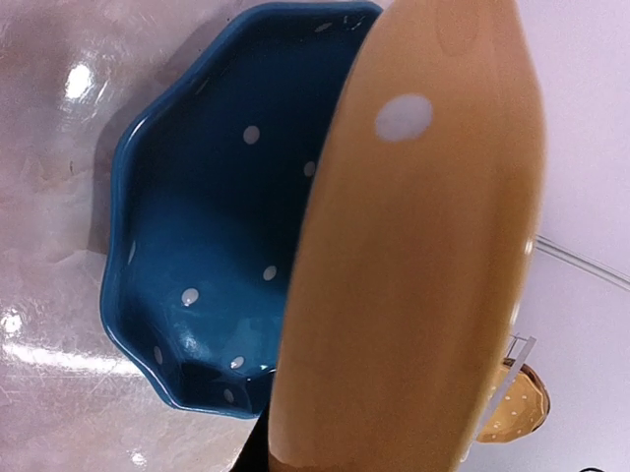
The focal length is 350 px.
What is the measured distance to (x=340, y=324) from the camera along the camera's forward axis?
6.1cm

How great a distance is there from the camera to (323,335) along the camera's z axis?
62 millimetres

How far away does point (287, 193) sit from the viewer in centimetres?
13.7

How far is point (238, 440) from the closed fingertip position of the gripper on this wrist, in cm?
14.5

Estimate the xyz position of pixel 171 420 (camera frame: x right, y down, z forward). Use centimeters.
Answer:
(-7.5, 9.6, 15.3)

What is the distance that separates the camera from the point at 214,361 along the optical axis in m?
0.144

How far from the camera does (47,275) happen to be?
0.092 metres

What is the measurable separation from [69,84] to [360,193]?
0.090m

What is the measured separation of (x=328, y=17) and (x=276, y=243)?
0.297 feet

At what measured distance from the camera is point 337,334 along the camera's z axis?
6.1cm

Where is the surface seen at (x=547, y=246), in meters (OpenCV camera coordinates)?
(0.638, 0.027, 0.812)

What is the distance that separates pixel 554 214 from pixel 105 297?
794mm

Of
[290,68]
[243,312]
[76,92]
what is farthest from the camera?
[243,312]

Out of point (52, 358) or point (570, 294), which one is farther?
point (570, 294)

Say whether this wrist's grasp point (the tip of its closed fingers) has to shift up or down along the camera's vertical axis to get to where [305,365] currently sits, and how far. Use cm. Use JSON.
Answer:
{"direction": "up", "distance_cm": 2.6}

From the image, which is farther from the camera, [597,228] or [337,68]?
[597,228]

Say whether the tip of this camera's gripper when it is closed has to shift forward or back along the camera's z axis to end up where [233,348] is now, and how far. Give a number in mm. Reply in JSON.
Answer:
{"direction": "forward", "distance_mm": 56}

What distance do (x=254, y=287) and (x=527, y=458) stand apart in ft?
3.227

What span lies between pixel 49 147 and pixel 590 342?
1.047 m

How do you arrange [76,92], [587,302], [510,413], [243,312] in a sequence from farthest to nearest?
[587,302] → [510,413] → [243,312] → [76,92]

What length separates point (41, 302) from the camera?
0.303 ft

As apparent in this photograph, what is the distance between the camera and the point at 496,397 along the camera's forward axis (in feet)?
1.227

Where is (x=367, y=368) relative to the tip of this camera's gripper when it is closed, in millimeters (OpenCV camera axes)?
(8, -27, -35)

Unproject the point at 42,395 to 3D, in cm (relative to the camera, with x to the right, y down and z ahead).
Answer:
(-11.0, 6.4, 9.9)

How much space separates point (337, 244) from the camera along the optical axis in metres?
0.063

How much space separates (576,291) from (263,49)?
0.985 meters
